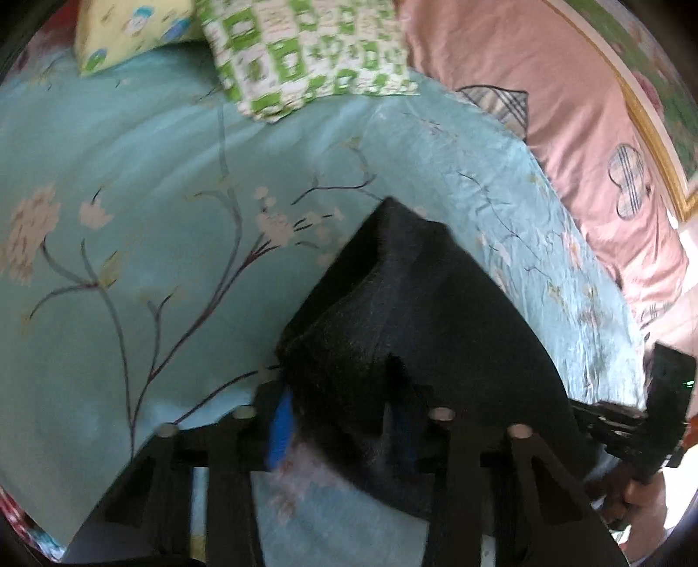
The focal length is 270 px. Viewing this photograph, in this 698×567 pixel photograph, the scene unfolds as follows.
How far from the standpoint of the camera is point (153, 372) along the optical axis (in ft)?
0.293

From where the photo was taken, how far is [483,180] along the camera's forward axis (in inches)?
12.49

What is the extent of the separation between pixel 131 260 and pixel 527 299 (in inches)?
13.20

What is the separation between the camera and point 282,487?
0.297 ft

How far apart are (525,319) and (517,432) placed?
0.209 metres

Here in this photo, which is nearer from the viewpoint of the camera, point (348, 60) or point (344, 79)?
point (348, 60)

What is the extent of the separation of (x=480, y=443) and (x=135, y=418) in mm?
125

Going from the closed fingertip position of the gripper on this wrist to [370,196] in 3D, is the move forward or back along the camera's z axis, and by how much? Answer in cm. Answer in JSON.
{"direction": "forward", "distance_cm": 7.1}

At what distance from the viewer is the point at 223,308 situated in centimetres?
11.7

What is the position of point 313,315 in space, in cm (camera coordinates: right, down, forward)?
(-1.5, 1.1, 13.0)

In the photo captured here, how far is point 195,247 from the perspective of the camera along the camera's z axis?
0.405 feet

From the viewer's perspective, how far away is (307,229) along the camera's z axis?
161 mm

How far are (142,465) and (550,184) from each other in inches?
28.15

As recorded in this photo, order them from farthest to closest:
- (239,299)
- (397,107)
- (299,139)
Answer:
(397,107) > (299,139) > (239,299)

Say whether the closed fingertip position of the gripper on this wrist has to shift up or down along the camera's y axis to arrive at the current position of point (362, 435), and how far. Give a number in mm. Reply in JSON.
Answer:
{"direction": "down", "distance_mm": 27}

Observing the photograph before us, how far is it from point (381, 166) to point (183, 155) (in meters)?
0.170

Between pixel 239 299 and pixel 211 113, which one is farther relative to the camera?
pixel 211 113

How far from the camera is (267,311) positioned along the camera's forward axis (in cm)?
12.7

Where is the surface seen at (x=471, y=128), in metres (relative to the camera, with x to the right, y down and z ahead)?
(0.230, -0.294, 0.376)

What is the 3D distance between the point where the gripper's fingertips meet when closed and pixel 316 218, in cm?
9.2

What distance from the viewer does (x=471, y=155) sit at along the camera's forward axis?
1.138ft

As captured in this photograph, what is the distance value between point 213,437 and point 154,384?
0.046m

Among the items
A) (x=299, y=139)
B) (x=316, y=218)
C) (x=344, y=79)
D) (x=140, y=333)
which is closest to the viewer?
(x=140, y=333)

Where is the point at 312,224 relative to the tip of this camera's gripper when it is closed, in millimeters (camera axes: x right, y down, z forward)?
(-19, -77, 33)

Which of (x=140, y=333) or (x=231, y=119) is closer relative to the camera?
(x=140, y=333)

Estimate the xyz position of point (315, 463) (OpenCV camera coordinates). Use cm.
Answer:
(-1.2, 7.6, 10.2)

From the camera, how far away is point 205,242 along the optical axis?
0.417 feet
